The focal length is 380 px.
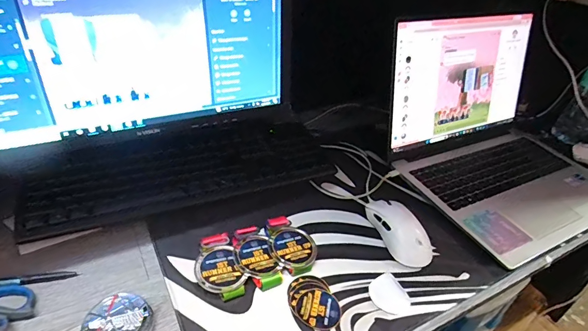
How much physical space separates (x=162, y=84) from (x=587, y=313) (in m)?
1.459

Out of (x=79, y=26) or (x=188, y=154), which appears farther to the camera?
(x=188, y=154)

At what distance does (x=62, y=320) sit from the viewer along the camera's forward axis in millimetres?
391

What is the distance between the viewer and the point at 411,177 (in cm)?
62.5

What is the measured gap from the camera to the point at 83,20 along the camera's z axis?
431mm

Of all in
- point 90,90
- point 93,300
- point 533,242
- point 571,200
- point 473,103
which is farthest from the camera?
point 473,103

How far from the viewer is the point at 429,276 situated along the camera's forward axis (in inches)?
18.97

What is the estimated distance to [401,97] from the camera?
630 mm

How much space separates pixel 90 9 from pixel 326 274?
419 millimetres

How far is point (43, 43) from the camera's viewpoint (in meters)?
0.423

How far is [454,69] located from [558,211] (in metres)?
0.284

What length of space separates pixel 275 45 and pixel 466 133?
1.356ft

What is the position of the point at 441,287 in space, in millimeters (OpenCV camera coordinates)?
(183, 152, 467)

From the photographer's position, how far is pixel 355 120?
79.0 cm

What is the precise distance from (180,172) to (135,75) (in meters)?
0.150

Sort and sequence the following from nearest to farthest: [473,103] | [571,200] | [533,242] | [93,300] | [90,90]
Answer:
[93,300]
[90,90]
[533,242]
[571,200]
[473,103]

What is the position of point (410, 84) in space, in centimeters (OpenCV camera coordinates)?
(19.5, -13.5, 62.8)

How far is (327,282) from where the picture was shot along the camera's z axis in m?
0.457

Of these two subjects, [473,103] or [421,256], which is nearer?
[421,256]

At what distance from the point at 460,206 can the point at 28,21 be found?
61.0cm

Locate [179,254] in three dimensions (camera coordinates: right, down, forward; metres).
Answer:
(-0.143, 0.111, 0.470)

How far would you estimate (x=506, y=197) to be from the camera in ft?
1.968

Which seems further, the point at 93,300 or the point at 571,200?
the point at 571,200
